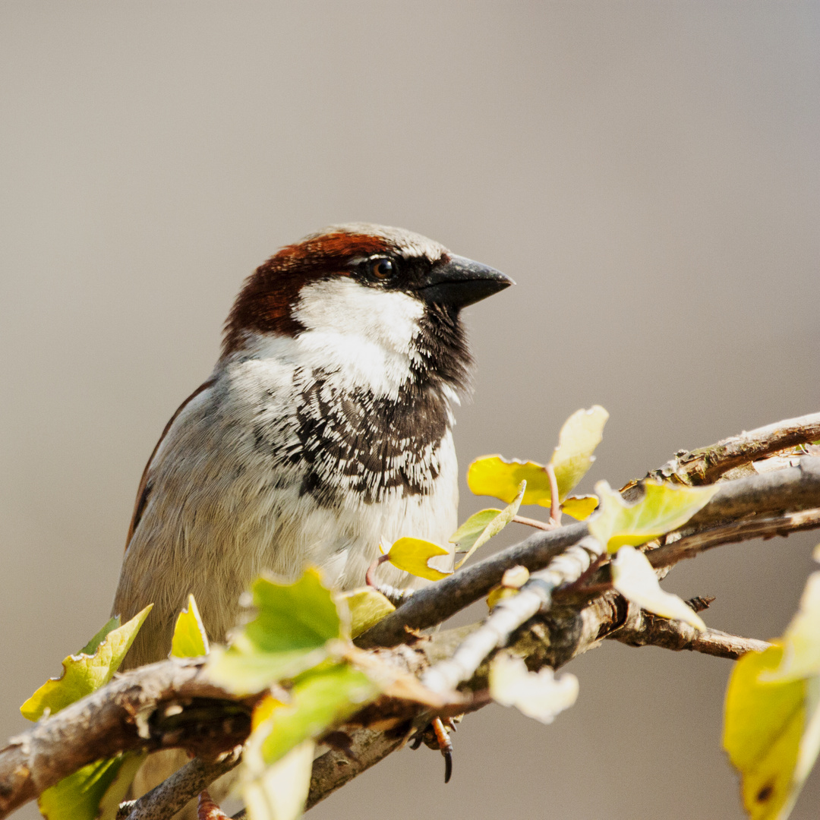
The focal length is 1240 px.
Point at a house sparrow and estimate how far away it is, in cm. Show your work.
Location: (305, 433)
Edge pixels: (133, 790), (436, 244)
Apparent size = √((436 - 133)² + (790 - 244)²) = 624 px
True size ≈ 7.4 cm
Distance = focal length · true size / apparent size = 1240 · 7.4 / 624 = 14.7 cm
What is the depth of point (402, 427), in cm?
14.5
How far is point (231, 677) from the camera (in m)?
0.08
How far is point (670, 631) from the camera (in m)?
0.10
